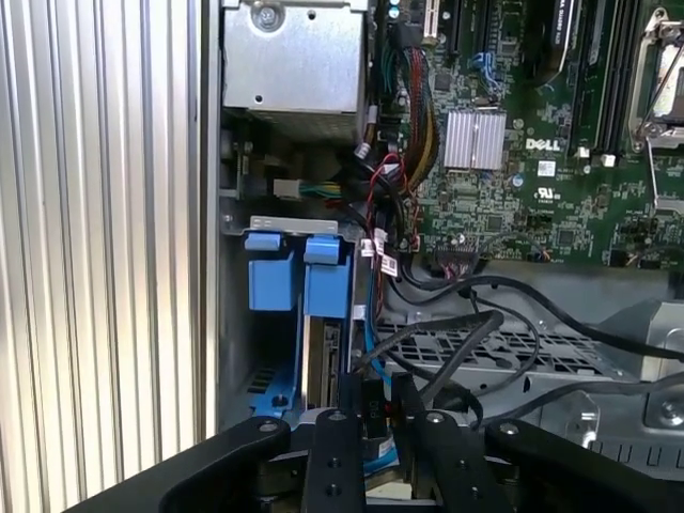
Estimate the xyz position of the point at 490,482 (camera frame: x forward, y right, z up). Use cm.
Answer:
(7.8, 2.8, -4.1)

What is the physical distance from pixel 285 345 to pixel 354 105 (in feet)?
0.722

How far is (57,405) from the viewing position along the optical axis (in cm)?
40.4

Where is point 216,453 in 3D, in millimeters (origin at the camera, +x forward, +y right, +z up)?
(92, -27, -42)

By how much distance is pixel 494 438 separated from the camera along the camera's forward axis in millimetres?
99

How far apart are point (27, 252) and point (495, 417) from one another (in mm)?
419

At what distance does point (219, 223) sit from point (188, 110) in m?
0.201

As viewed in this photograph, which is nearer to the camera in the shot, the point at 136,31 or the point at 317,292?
the point at 317,292

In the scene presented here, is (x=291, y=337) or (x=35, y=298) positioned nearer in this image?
(x=291, y=337)

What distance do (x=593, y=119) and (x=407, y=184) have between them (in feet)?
0.482

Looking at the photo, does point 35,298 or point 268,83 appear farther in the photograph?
point 35,298

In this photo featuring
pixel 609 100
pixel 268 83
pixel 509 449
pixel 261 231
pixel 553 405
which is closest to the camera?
pixel 509 449

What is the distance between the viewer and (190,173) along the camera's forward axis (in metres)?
0.368

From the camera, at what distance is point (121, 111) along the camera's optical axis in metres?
0.360

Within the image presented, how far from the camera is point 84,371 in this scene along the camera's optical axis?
0.398 metres

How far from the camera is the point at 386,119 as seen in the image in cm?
32.8

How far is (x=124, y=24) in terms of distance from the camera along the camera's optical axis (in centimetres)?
34.9

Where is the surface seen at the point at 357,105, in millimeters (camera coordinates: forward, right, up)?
(198, 8, 73)

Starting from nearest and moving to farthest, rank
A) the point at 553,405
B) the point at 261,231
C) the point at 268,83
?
the point at 268,83 → the point at 261,231 → the point at 553,405

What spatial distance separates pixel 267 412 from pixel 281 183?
0.136m

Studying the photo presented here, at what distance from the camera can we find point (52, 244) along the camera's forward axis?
1.247 ft

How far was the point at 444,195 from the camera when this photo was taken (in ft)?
1.095

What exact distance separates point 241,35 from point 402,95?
162 millimetres
